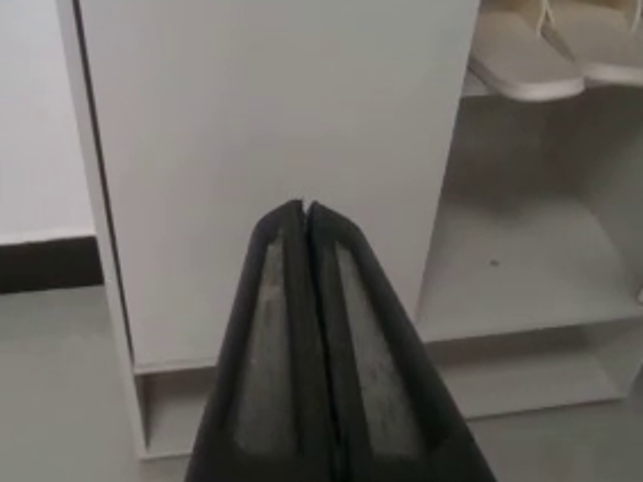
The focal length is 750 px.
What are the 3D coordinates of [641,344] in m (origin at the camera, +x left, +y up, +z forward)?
(-0.276, -0.090, 0.673)

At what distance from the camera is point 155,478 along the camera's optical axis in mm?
616

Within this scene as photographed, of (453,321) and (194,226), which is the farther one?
(453,321)

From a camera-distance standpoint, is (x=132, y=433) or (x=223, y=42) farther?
(x=132, y=433)

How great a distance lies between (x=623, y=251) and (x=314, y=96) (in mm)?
361

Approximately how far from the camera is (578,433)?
0.696 metres

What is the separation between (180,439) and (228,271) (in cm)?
20.7

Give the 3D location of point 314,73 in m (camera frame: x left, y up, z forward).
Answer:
(0.005, 0.094, 0.421)

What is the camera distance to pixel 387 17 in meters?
0.411

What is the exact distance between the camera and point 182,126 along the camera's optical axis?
16.52 inches

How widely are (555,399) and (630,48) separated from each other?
1.063 ft

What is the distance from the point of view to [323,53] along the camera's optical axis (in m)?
0.415

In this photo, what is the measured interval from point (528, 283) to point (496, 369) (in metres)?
0.112

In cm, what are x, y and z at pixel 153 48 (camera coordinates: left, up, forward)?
(8.9, 10.1, 38.6)

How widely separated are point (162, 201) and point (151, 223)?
0.019 metres

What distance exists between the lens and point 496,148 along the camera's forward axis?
76.1cm

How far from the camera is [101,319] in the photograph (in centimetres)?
72.8

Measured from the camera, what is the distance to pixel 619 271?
2.160 feet

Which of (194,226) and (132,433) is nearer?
(194,226)

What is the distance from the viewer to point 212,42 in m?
0.393

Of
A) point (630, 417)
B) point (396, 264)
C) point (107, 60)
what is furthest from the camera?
point (630, 417)

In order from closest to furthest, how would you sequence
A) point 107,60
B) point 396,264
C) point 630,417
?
point 107,60, point 396,264, point 630,417
